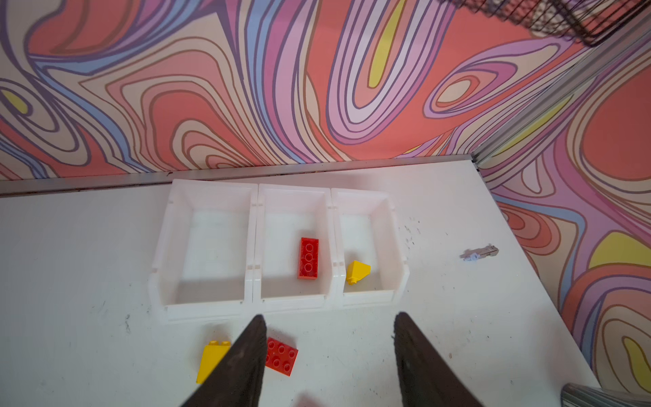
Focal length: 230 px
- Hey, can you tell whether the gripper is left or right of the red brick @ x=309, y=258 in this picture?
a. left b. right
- b. right
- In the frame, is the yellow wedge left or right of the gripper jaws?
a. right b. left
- a. right
